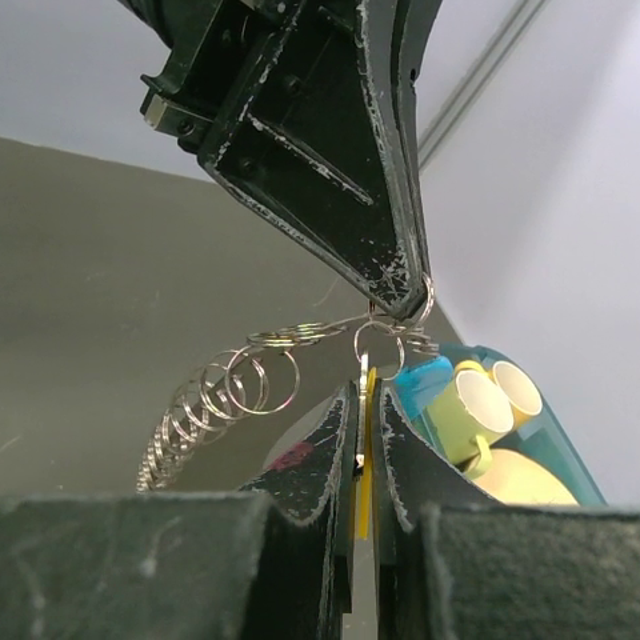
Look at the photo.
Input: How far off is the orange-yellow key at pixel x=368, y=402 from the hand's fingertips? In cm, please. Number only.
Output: 1.3
